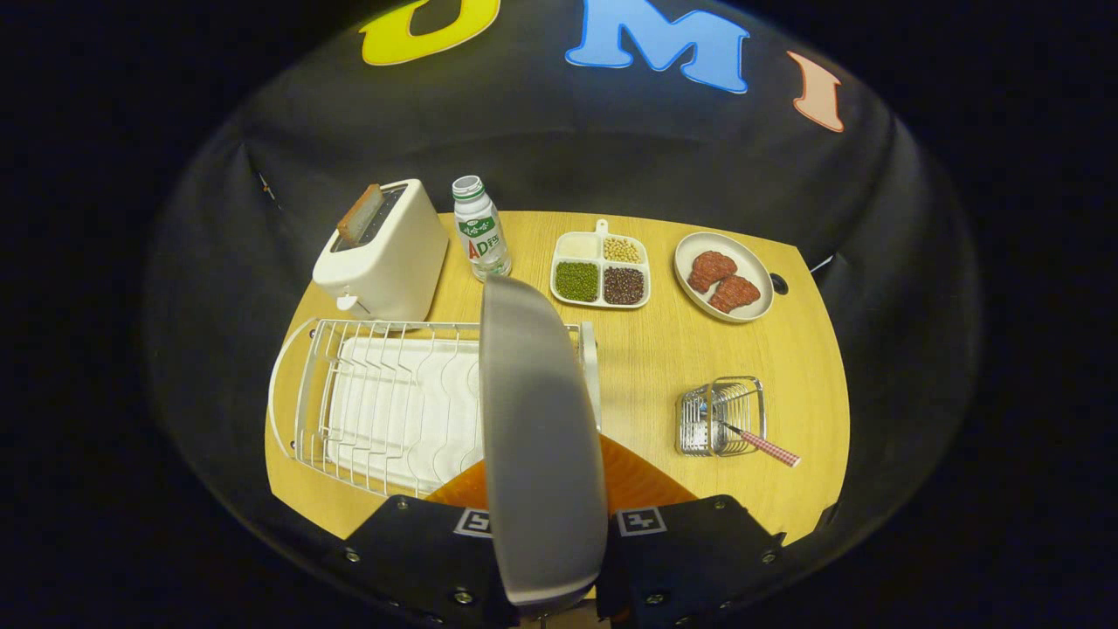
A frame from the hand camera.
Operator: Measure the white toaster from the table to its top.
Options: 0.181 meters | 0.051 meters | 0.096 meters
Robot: 0.181 meters
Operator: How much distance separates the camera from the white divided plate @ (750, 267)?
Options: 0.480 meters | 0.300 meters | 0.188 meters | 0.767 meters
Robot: 0.480 meters
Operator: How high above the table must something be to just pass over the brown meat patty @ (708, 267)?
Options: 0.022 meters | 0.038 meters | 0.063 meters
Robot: 0.022 meters
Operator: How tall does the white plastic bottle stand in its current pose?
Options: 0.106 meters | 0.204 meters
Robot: 0.204 meters
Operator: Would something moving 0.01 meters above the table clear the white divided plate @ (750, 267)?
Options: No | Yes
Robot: No
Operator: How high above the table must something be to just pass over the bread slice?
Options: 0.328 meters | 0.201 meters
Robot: 0.201 meters
